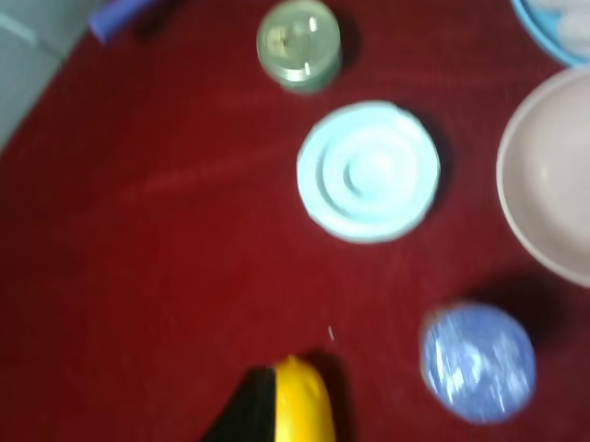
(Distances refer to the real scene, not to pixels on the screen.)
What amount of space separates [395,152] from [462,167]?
5.4 cm

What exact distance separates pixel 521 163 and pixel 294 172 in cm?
16.6

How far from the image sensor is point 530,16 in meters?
0.403

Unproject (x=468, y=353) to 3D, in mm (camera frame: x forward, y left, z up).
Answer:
(300, -89, -68)

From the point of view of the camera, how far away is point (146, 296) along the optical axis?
1.510ft

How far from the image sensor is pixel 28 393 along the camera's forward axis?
18.69 inches

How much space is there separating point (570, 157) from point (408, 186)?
10.9 centimetres

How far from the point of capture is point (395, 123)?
0.401 m

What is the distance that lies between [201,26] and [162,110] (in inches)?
2.96

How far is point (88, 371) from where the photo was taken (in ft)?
1.536

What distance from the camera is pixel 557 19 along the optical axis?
394mm

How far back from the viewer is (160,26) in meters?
0.466

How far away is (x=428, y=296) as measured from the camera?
421 mm

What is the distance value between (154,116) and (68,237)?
12.6cm

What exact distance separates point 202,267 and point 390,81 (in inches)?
8.18

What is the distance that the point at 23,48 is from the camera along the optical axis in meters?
0.477

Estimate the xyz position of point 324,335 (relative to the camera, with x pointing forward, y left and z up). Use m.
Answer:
(0.433, -0.018, -0.085)

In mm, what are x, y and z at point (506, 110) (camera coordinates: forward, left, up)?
(413, -151, 84)
